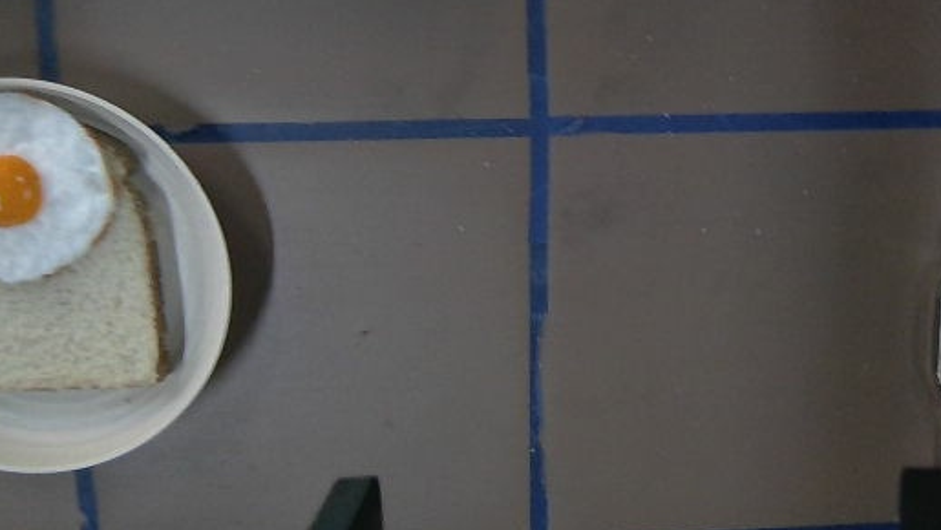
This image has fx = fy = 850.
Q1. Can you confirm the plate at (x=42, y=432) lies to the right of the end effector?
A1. No.

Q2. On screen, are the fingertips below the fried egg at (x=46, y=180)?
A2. Yes.

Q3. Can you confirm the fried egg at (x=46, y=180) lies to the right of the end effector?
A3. No.

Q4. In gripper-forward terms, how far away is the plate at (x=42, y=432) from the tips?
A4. 272 mm.

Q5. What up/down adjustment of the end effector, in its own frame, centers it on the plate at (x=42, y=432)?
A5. 103 mm down.

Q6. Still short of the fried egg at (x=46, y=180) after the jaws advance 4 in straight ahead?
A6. Yes.

